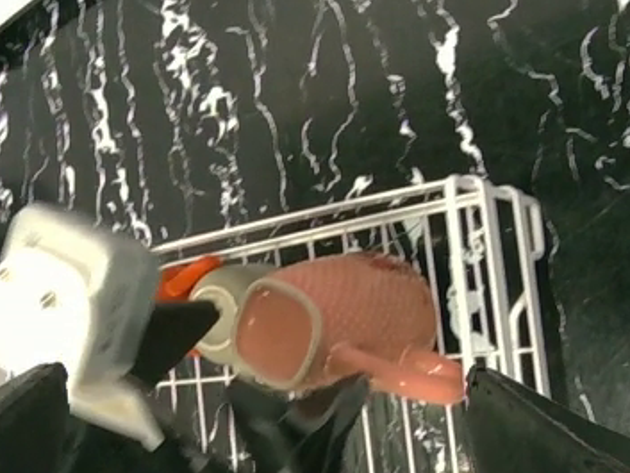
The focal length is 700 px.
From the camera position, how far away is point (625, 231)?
394 mm

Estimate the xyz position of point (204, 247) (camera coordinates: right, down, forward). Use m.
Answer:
(-0.088, 0.009, 0.554)

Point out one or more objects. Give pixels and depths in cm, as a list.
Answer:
- salmon-pink mug (363, 309): 34.3 cm

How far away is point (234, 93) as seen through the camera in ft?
1.789

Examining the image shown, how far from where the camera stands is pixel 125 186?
0.604 m

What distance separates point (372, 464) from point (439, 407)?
2.52 inches

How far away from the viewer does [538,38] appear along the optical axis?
1.399 ft

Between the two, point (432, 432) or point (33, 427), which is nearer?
point (33, 427)

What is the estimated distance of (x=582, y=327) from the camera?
40.2 centimetres

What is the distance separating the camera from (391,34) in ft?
1.566

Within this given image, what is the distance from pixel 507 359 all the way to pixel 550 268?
0.058 metres

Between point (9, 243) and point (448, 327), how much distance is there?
0.309m

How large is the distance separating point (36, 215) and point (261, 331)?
6.41 inches

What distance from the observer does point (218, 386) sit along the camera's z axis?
0.538m

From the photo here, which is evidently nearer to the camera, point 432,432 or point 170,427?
point 170,427

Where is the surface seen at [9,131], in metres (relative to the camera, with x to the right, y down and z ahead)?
(-0.310, -0.107, 0.698)

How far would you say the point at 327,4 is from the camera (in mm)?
506

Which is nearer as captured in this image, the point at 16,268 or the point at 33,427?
the point at 33,427
